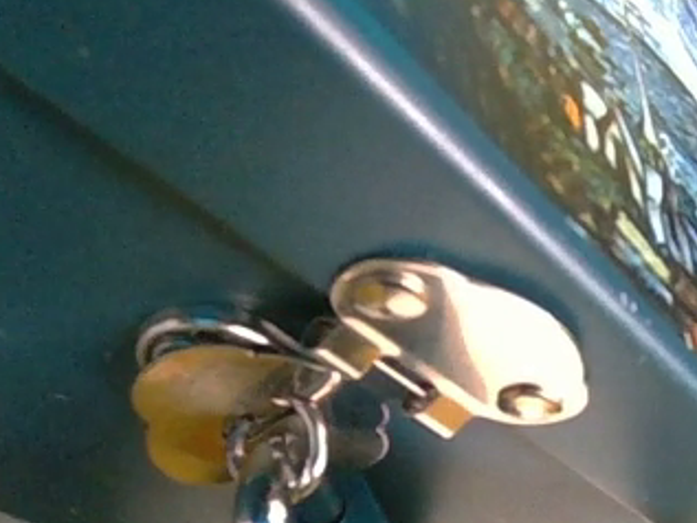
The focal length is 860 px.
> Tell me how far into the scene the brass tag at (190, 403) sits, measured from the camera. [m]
0.070 m.
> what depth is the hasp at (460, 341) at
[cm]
5.7 cm.
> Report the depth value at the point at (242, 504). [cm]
6.8 cm.
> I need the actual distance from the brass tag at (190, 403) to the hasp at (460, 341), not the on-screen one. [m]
0.024 m.
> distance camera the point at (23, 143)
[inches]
2.2 in.
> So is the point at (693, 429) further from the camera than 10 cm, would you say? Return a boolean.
False
